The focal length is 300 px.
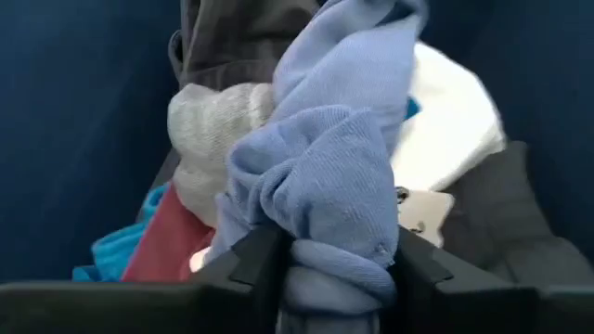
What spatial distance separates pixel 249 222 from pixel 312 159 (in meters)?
0.028

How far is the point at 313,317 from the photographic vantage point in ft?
0.230

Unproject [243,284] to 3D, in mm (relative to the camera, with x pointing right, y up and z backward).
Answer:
(-11, -22, -57)

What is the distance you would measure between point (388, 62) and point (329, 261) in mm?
68

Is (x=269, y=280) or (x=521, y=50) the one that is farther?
(x=521, y=50)

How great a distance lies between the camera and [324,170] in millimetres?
71

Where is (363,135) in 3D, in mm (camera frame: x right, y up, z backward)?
(16, 8, -74)

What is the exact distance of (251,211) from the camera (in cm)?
8.5

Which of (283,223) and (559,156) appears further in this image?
(559,156)

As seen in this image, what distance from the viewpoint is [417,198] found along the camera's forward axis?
0.348 ft

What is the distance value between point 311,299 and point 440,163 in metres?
0.080

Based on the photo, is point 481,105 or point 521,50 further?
point 521,50

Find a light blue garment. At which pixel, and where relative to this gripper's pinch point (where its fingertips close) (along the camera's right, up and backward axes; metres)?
(327, 200), offset (-0.004, 0.012, 0.041)

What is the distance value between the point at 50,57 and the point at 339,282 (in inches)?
7.23

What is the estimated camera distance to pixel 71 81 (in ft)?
0.537

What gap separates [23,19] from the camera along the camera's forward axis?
0.144 metres

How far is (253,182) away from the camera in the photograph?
0.086 m

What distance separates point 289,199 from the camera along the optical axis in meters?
0.074
